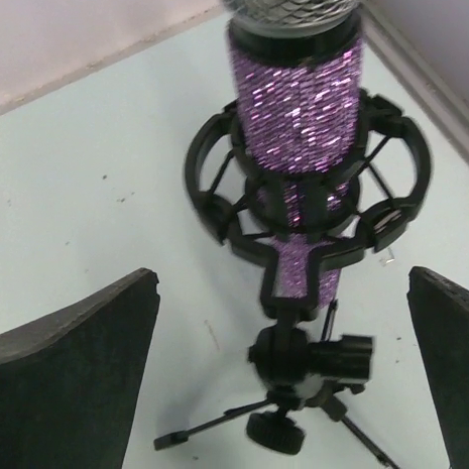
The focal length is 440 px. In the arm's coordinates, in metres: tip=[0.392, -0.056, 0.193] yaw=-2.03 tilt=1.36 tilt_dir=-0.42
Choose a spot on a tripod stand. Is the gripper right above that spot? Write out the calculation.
Tripod stand: at (281, 441)
Spot straight below the gripper: (322, 366)
Gap right in the image ≈ -0.006 m
Gap up in the image ≈ -0.050 m
Image right, in the arm's axes = (cos(yaw), sin(yaw)) = (cos(-2.03), sin(-2.03)) = (-0.443, -0.896)
Image up, in the arm's axes = (-sin(yaw), cos(yaw)) = (0.896, -0.443)
Move = gap right × image right + gap up × image up = -0.006 × (-0.443, -0.896) + (-0.050) × (0.896, -0.443) = (-0.042, 0.028) m
Goal = tip + move = (0.392, -0.056) + (-0.042, 0.028) = (0.350, -0.028) m
Length of the move = √((-0.042)² + 0.028²) = 0.050 m
Lined up (within 0.02 m)? 0.050 ≥ 0.02, so no
